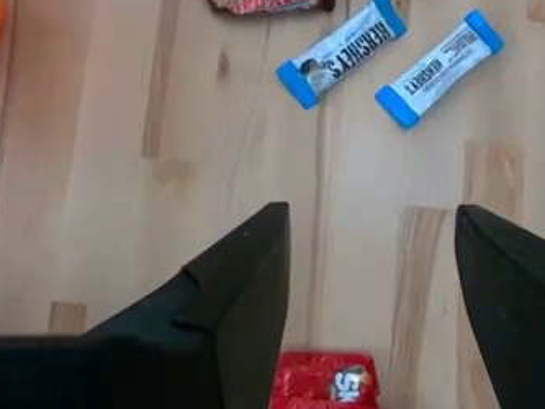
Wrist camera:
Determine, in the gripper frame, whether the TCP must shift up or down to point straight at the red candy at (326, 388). down
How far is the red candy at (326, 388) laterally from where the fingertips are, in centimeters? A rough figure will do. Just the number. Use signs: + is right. -1
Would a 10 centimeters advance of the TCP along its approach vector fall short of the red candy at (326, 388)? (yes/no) yes
